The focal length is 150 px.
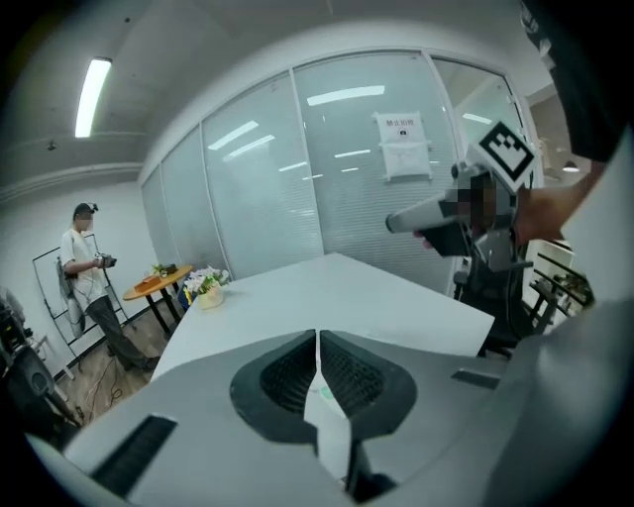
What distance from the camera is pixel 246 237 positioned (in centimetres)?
140.9

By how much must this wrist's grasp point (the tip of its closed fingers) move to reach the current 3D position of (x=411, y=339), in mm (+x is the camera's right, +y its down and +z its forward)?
(242, 169, 216)

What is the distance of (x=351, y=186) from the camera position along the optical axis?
1.010 meters

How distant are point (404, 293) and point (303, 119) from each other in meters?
1.326

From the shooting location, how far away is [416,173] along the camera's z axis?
854 mm

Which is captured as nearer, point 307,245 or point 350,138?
point 350,138

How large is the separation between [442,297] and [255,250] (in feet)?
4.830

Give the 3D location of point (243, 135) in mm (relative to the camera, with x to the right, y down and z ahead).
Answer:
(-667, -1089, 1061)

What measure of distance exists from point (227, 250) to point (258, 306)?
1.231 meters

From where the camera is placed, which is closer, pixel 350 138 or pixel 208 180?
pixel 350 138

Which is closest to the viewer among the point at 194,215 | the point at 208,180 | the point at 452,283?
the point at 452,283

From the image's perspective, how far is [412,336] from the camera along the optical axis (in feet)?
1.094

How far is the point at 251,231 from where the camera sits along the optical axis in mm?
1369

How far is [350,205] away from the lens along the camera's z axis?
1.057m

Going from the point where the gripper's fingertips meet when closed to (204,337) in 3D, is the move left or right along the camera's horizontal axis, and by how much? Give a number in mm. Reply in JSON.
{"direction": "left", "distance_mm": 426}

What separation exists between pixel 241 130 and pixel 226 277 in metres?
1.338

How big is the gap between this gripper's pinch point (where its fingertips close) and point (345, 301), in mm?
479

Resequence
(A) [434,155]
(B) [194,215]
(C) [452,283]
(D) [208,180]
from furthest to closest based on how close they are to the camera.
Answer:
(B) [194,215] > (D) [208,180] > (C) [452,283] > (A) [434,155]

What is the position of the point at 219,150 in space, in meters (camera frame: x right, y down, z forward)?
(-0.982, -1.061, 1.167)

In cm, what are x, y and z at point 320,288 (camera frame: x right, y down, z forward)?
(1.7, 15.8, 69.1)

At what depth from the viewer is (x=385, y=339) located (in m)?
0.353

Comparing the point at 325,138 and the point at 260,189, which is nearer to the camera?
the point at 325,138

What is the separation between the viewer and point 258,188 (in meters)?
1.199

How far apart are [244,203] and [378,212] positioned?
1.177m

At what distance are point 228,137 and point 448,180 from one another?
6.293 feet

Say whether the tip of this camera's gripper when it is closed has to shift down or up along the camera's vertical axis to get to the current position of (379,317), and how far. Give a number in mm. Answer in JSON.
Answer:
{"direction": "down", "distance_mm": 146}

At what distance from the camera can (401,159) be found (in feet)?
2.788
